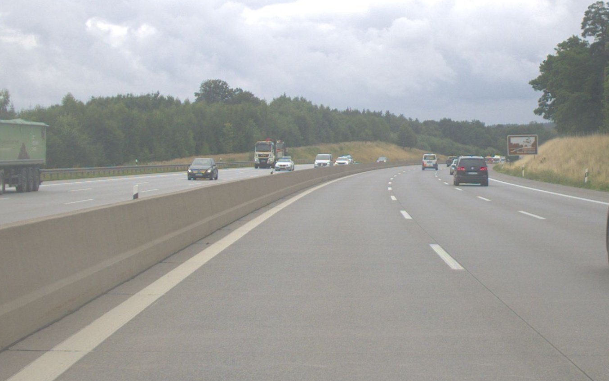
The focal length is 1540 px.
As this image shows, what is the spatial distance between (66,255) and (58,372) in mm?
3993

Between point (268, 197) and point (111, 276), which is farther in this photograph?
point (268, 197)

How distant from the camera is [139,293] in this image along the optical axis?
55.3 ft

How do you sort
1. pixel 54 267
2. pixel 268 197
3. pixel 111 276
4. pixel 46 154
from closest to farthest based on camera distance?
pixel 54 267 < pixel 111 276 < pixel 268 197 < pixel 46 154

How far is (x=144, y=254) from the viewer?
63.9 feet

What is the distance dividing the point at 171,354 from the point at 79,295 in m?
3.22

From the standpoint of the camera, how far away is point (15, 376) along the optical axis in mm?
10629

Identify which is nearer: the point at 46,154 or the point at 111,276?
the point at 111,276

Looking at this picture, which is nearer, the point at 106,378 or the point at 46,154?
the point at 106,378

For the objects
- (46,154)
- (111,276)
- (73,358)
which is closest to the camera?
(73,358)

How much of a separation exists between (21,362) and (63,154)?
217 ft

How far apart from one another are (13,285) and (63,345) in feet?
2.03

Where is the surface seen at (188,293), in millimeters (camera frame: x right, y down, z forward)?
(-1260, 1115, 16844)

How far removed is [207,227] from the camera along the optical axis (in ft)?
89.2

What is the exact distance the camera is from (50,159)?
7399cm

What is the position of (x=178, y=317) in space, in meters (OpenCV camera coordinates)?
(-1.18, 1.18, 14.51)

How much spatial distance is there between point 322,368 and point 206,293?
19.9ft

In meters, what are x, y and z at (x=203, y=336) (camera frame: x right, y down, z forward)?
(-0.85, 1.22, 13.08)

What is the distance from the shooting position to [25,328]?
12.3 meters

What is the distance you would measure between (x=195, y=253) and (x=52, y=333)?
10.5 metres

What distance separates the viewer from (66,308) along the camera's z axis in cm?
1404

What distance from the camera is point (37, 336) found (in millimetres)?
12792

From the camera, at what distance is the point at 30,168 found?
71.2 m
